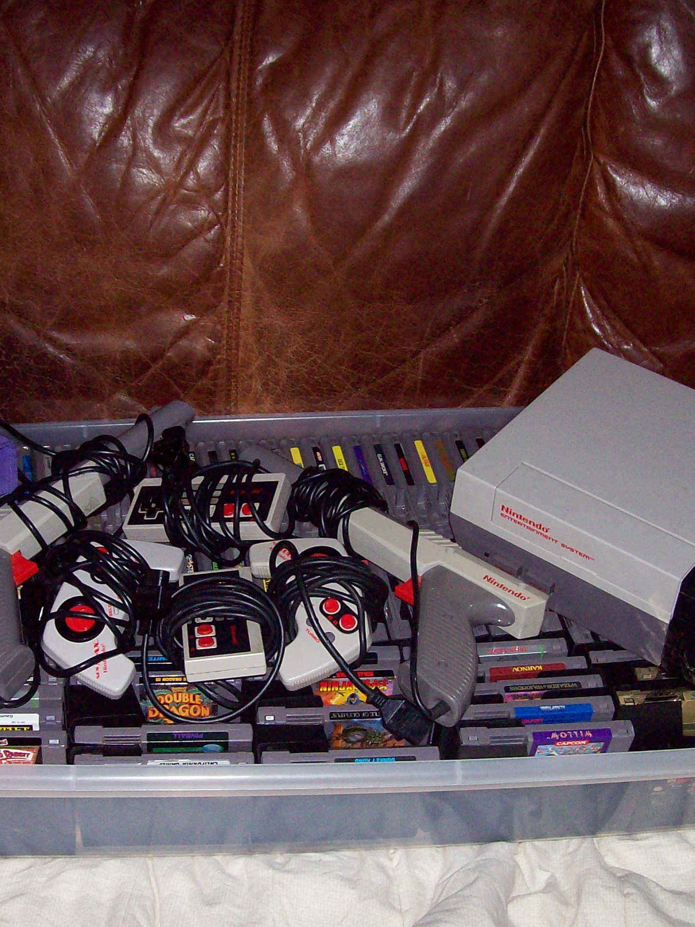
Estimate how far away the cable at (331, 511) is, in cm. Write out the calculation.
Edges: (311, 466), (384, 511)
Actual span: about 6.5 cm
Apparent span = sqrt((384 - 311)^2 + (511 - 466)^2) = 86 px
Focal length: about 1440 px
Distance from the camera = focal length * actual span / apparent span = 1440 * 6.5 / 86 = 108.8 cm
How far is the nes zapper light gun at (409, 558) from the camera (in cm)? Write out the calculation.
Edges: (290, 495), (476, 666)
Actual span: about 18.7 cm
Apparent span = sqrt((476 - 290)^2 + (666 - 495)^2) = 253 px
Distance from the camera = focal length * actual span / apparent span = 1440 * 18.7 / 253 = 106.4 cm
